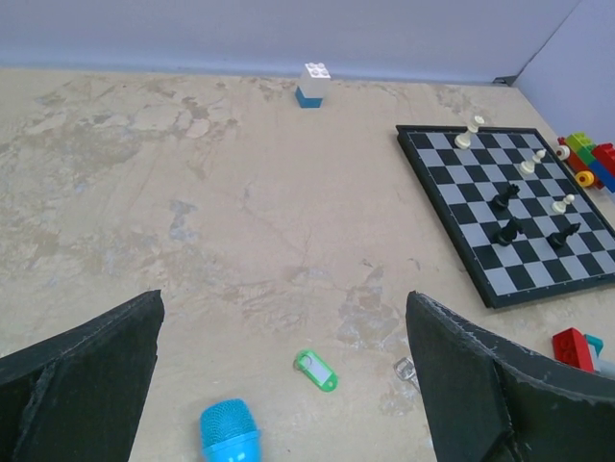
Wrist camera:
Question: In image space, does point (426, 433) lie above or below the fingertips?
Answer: Below.

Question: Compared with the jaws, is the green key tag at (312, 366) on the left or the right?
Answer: Right.

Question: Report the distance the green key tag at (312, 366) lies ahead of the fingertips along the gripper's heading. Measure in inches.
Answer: ~3.8 in.

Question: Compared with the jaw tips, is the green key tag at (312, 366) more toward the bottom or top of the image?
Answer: Bottom.

